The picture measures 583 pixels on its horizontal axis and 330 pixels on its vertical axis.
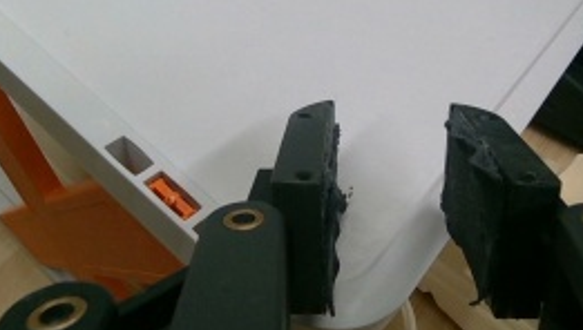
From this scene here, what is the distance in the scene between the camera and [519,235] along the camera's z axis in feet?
0.230

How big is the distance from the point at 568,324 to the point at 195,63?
4.00 inches

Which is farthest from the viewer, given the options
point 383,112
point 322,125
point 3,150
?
point 3,150

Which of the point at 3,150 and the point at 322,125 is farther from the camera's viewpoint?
the point at 3,150

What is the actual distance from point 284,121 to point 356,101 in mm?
21

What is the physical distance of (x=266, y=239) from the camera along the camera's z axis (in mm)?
66

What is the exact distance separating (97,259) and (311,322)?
0.105 m

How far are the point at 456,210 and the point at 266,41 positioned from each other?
76 millimetres

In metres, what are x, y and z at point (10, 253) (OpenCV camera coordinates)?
(-0.142, 0.044, 0.263)

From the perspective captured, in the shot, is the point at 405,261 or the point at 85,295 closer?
the point at 85,295

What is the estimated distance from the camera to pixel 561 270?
2.61 inches

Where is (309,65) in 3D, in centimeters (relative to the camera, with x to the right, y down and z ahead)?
(0.5, -2.8, 13.4)

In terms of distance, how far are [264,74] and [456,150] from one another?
2.37 inches

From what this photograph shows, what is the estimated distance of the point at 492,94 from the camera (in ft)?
0.456

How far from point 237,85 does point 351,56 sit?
3.6cm

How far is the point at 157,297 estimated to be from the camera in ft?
0.230

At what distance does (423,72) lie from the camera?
140 mm

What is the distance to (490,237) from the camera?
0.073 m

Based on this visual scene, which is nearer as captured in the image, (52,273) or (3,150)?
(3,150)

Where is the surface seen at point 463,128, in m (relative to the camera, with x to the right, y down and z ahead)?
(0.032, -0.007, 0.088)

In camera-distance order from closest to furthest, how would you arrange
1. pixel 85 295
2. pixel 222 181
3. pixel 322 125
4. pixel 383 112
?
pixel 85 295 < pixel 322 125 < pixel 222 181 < pixel 383 112

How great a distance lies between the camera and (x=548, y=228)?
0.069 meters

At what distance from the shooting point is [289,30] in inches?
5.60
